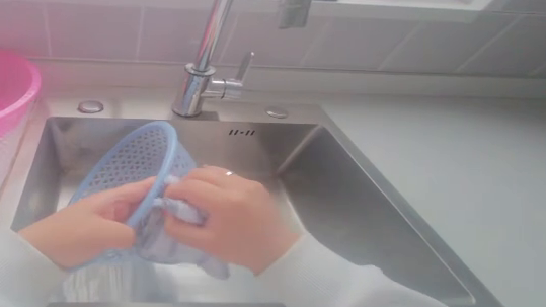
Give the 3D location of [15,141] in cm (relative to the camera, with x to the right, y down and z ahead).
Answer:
(-33.7, -0.8, 35.9)

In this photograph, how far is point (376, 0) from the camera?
573 millimetres

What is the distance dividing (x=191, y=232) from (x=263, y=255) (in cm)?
6.0

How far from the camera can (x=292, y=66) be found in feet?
2.03

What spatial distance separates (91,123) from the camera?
1.623ft

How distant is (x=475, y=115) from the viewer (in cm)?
86.0

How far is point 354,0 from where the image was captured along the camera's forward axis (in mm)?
554

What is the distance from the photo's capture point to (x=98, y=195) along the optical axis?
27.5 cm

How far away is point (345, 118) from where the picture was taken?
0.73m

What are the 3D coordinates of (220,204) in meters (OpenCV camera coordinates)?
(-0.042, 0.056, 0.286)

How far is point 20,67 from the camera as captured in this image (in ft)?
1.34

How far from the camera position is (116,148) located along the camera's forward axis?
1.625 feet

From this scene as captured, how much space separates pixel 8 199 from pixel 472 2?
79.7 cm

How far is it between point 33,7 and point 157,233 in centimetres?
44.3

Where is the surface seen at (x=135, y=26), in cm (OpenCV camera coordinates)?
(-19.1, -25.8, 43.4)
